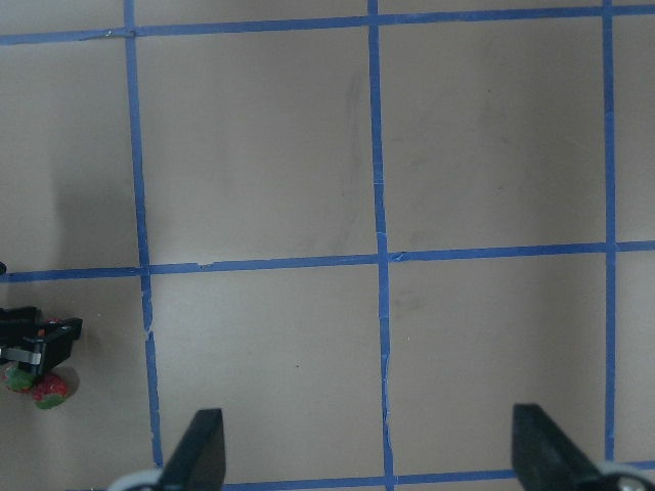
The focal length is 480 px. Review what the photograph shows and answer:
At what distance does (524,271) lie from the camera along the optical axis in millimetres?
492

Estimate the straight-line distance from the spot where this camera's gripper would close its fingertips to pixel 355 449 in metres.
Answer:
0.379

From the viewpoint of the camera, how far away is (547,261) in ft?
1.614

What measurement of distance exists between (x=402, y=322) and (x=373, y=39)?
0.944 ft

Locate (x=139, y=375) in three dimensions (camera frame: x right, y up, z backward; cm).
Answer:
(-19.7, -13.4, -49.4)

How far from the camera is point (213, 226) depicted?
1.585 feet

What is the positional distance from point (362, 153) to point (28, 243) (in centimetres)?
35.1

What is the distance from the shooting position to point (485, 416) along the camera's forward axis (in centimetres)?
50.4

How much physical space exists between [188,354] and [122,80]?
0.284 meters

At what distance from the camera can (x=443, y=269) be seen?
0.491 m

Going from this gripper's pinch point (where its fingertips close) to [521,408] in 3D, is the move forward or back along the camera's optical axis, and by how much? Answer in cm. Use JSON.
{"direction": "back", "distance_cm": 1.9}

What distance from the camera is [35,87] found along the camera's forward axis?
469mm

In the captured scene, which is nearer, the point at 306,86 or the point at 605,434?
the point at 306,86

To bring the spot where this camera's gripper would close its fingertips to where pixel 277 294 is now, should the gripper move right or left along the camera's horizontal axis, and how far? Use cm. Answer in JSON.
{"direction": "left", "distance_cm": 6.5}

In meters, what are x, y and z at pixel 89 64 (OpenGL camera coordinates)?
(-0.237, 0.180, -0.468)

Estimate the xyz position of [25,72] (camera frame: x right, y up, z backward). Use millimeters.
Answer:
(-301, 173, -468)

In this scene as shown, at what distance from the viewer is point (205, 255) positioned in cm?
48.5

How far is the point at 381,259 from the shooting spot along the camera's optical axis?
0.489 m

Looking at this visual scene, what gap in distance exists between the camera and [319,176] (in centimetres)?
48.1

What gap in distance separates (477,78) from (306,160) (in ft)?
0.622

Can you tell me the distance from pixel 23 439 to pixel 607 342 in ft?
2.048

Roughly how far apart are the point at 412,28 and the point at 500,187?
18.2 centimetres

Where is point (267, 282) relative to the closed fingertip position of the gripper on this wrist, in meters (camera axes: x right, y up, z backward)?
(-0.075, 0.021, -0.328)
